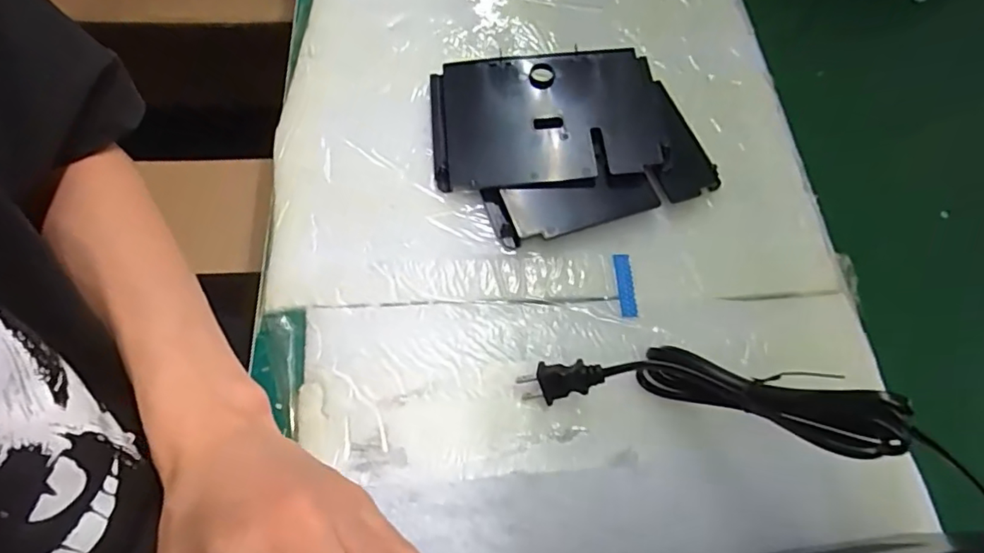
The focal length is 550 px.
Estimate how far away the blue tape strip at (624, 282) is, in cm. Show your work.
Opposite edges: (620, 254), (629, 318)
True size ~ 4.7 cm
Apparent size = sqrt((629 - 620)**2 + (318 - 254)**2) = 65 px
Depth = focal length * true size / apparent size = 550 * 4.7 / 65 = 39.8 cm
